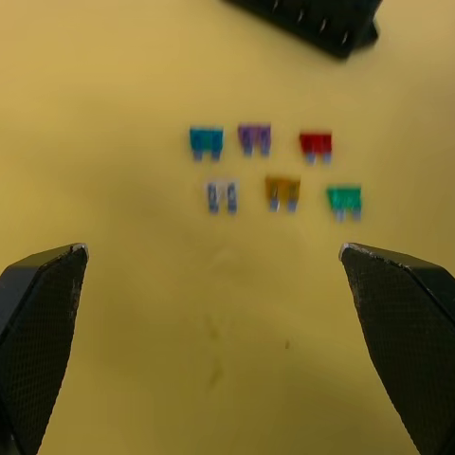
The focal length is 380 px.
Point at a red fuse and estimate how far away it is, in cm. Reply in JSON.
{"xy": [317, 144], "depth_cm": 20.8}
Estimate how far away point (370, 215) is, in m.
0.194
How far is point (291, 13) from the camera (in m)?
0.233
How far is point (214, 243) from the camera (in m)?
0.180
